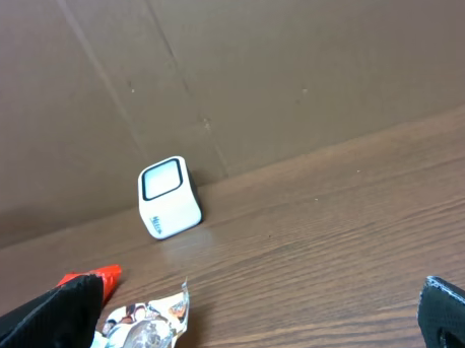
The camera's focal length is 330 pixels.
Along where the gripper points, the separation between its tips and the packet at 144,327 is 16.2 centimeters.
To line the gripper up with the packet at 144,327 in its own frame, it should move 11.5 centimeters left and 20.6 centimeters down.
